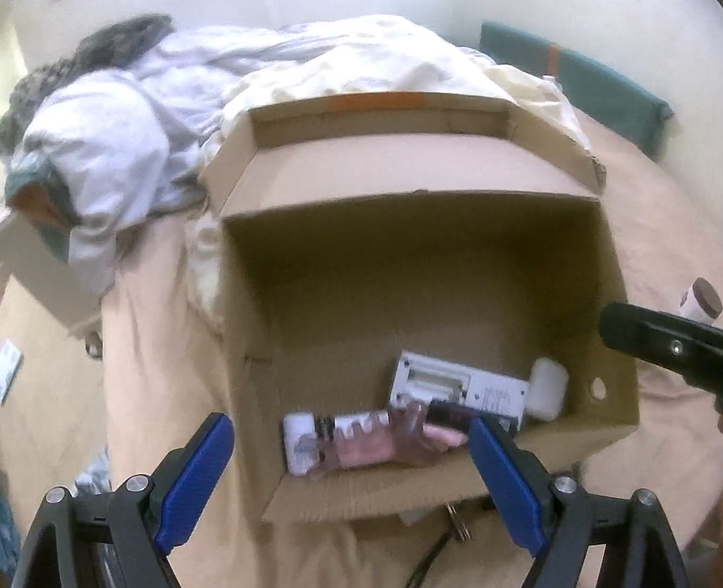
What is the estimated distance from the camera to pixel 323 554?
0.618ft

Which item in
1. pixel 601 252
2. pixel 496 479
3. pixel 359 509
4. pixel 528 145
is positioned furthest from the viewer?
pixel 528 145

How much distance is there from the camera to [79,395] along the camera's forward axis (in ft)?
2.333

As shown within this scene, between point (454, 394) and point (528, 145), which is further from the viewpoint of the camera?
point (528, 145)

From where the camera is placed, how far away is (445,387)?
24.6cm

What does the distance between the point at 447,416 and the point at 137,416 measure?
0.962 feet

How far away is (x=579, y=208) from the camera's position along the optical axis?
21.1cm

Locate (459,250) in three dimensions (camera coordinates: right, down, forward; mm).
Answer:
(90, -41, 290)

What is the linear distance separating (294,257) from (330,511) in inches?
7.34

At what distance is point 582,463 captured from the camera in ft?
0.730

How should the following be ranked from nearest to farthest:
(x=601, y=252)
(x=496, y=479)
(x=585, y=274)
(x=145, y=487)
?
(x=145, y=487) < (x=496, y=479) < (x=601, y=252) < (x=585, y=274)

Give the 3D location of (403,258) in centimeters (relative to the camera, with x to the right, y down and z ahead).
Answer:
(3.8, -3.2, 28.7)

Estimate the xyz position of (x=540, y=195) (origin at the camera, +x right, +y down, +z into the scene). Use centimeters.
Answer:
(12.4, -7.1, 19.6)

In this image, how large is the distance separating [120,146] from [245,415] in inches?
15.08

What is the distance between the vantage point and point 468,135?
1.048 feet

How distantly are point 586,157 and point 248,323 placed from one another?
298mm

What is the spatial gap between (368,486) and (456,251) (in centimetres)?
21.1

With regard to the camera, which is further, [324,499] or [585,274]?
[585,274]

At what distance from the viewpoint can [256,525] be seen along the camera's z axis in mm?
200

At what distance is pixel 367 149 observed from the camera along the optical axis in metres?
0.268

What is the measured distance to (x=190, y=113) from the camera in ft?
1.532

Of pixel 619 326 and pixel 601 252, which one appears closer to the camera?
pixel 619 326

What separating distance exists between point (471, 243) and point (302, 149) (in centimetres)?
17.9
